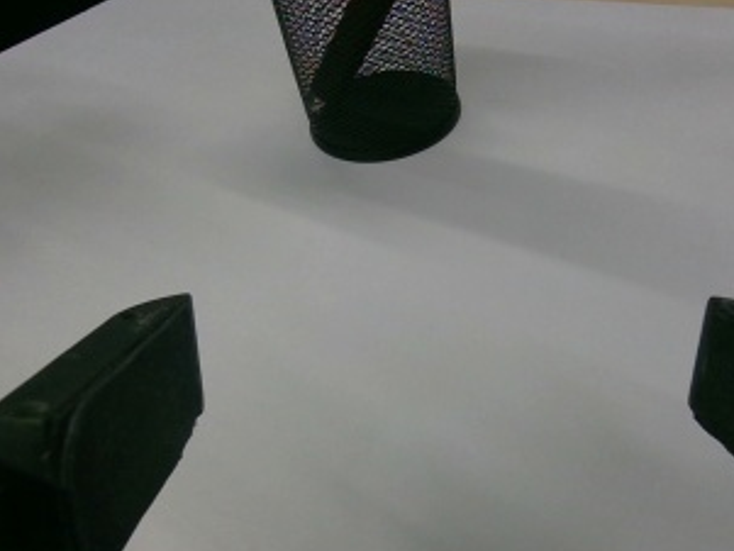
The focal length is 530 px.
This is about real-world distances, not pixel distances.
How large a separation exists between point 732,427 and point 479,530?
0.08 meters

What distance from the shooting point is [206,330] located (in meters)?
0.21

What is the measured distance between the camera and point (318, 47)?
0.23 m

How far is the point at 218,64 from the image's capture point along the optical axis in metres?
0.38

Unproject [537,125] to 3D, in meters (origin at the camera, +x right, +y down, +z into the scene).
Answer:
(0.086, -0.075, 0.263)

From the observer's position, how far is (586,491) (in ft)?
0.47

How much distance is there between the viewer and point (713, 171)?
21.8 centimetres

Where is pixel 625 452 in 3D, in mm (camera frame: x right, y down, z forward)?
(75, 51, 149)

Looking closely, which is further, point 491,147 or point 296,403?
point 491,147

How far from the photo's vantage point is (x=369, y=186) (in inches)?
10.05

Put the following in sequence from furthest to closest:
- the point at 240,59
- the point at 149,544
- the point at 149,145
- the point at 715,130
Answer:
the point at 240,59
the point at 149,145
the point at 715,130
the point at 149,544

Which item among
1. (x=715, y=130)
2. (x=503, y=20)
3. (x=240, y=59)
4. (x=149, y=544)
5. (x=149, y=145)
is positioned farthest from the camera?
(x=240, y=59)

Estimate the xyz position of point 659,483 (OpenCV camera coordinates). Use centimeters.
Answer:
(8.1, 5.8, 14.1)

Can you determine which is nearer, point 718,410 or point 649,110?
point 718,410

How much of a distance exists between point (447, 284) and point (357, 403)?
0.193 feet

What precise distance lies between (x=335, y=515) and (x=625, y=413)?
3.63 inches

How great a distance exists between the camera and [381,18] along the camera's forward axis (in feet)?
0.71

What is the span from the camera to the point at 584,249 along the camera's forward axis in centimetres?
20.3

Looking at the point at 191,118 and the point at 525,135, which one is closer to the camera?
the point at 525,135

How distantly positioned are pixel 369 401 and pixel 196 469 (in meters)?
0.06

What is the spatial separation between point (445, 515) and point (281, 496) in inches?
1.96

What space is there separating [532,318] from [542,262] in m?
0.03

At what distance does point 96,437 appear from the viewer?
0.202 feet
